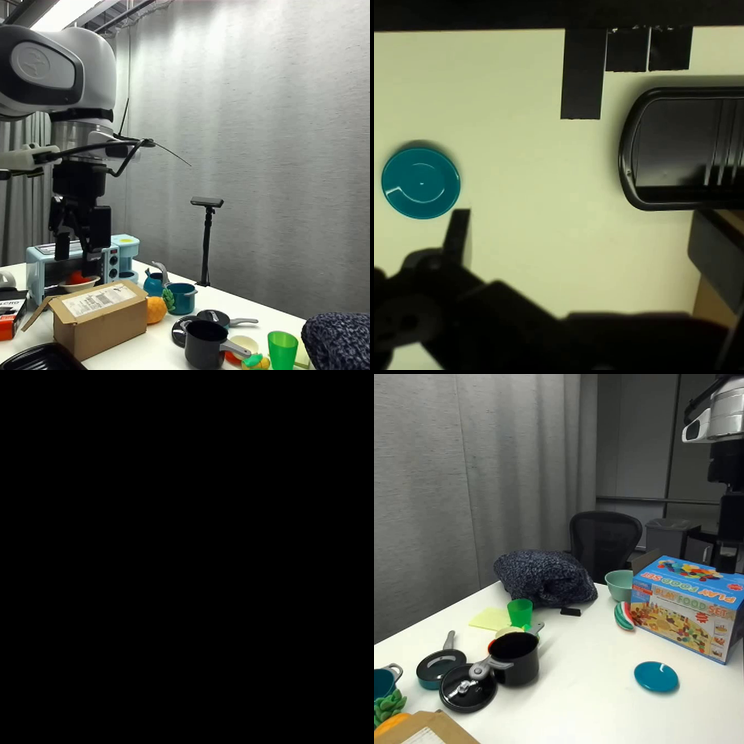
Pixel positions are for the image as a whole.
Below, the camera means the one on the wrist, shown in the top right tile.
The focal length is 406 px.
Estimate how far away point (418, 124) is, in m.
0.50
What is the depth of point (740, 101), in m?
0.50
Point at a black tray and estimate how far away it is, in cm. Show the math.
Position in the image: (676, 143)
Endpoints: (723, 86), (725, 208)
Size in pixels = √((725 - 723)² + (208 - 86)²) = 122 px
True size ≈ 15.0 cm
Depth = focal length × true size / size in pixels = 406 × 15.0 / 122 = 49.9 cm
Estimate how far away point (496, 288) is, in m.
0.10
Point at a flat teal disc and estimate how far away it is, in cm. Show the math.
Position in the image: (421, 183)
Endpoints: (395, 208), (447, 156)
Size in pixels = √((447 - 395)² + (208 - 156)²) = 74 px
True size ≈ 9.8 cm
Depth = focal length × true size / size in pixels = 406 × 9.8 / 74 = 53.8 cm
